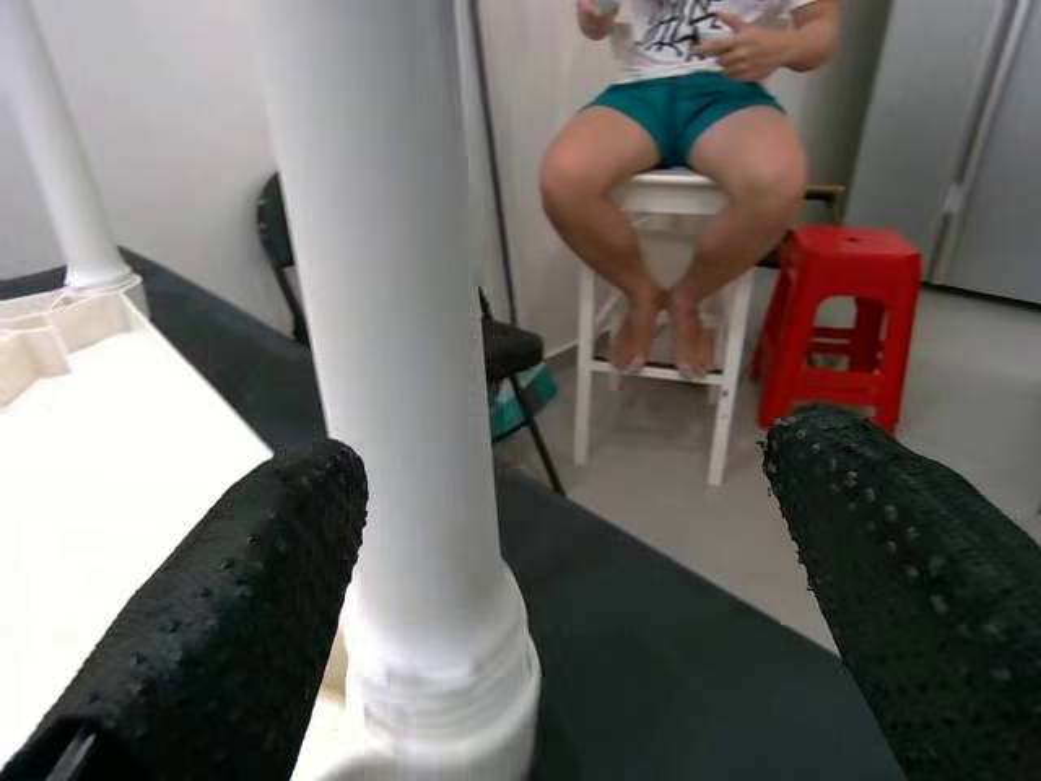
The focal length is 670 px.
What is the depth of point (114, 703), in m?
0.05
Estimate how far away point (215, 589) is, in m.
0.06
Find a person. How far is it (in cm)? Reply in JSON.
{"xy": [690, 116], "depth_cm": 103.2}
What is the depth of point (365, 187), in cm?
13.7
